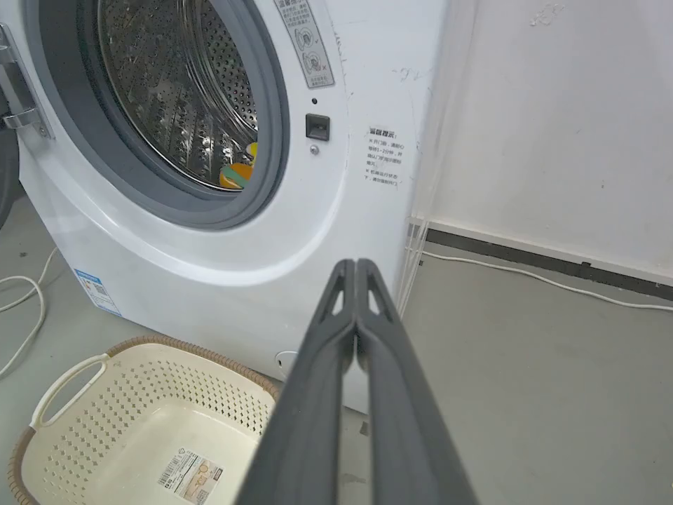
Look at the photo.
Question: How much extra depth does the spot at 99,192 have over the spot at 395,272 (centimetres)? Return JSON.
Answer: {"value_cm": 15.3}

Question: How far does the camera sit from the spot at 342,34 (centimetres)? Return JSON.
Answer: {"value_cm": 24.1}

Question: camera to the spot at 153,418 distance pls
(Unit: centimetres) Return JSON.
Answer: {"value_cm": 57.7}

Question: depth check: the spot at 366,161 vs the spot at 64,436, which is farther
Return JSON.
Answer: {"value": "spot at 64,436"}

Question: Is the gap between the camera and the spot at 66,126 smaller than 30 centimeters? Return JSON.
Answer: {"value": false}

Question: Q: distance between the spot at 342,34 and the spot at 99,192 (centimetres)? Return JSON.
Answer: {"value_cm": 44.7}

